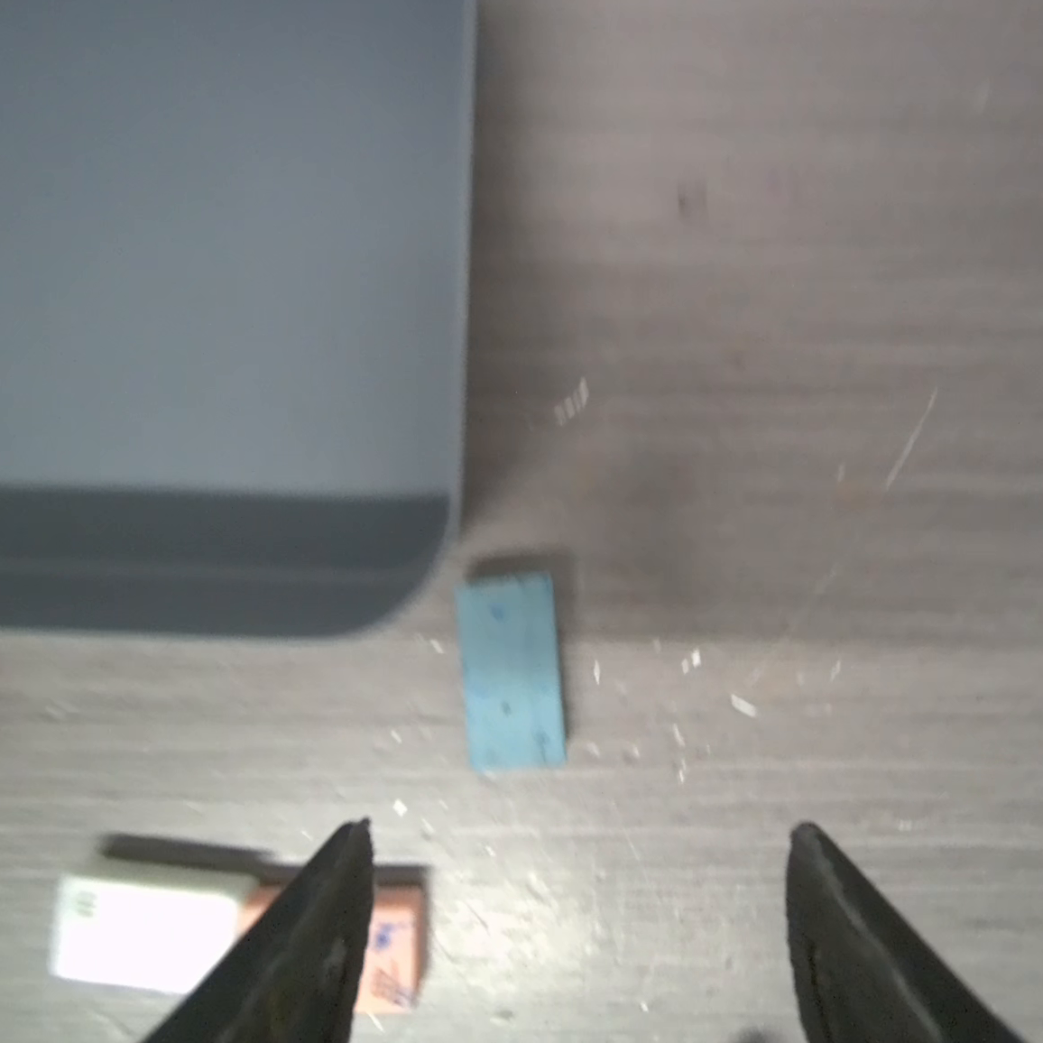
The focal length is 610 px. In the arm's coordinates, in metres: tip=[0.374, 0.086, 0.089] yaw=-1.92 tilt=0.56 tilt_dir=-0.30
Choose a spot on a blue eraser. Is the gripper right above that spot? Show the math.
Blue eraser: at (514, 706)
Going straight down, the gripper lands at: (607, 731)
Gap right in the picture ≈ -0.024 m
Gap up in the picture ≈ 0.007 m
Picture right, in the arm's axes = (cos(yaw), sin(yaw)) = (cos(-1.92), sin(-1.92)) = (-0.342, -0.940)
Picture up, in the arm's axes = (-sin(yaw), cos(yaw)) = (0.940, -0.342)
Move = gap right × picture right + gap up × picture up = -0.024 × (-0.342, -0.940) + 0.007 × (0.940, -0.342) = (0.015, 0.020) m
Target = tip + move = (0.374, 0.086) + (0.015, 0.020) = (0.389, 0.106) m
Distance to move = √(0.015² + 0.020²) = 0.025 m
Lined up (within 0.02 m)? 0.025 ≥ 0.02, so no
